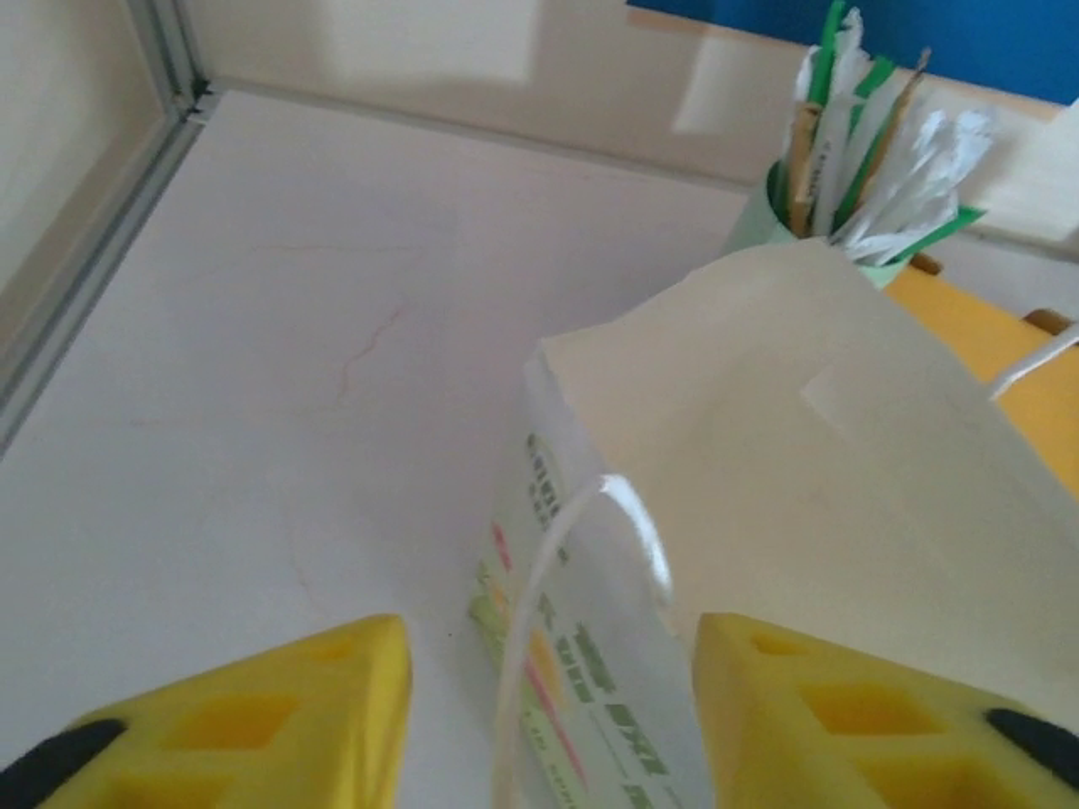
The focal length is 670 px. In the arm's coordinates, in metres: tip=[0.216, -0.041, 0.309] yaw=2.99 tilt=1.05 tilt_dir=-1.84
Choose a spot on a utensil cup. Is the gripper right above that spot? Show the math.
Utensil cup: at (767, 221)
Where the gripper would land: (439, 790)
Error right in the picture ≈ 0.163 m
Error up in the picture ≈ 0.285 m
Picture right, in the arm's axes = (cos(yaw), sin(yaw)) = (cos(2.99), sin(2.99)) = (-0.989, 0.151)
Picture up, in the arm's axes = (-sin(yaw), cos(yaw)) = (-0.151, -0.989)
Move = error right × picture right + error up × picture up = 0.163 × (-0.989, 0.151) + 0.285 × (-0.151, -0.989) = (-0.204, -0.257) m
New position = tip + move = (0.216, -0.041) + (-0.204, -0.257) = (0.012, -0.298) m
Length of the move = √((-0.204)² + (-0.257)²) = 0.328 m
Lined up (within 0.02 m)? 0.328 ≥ 0.02, so no
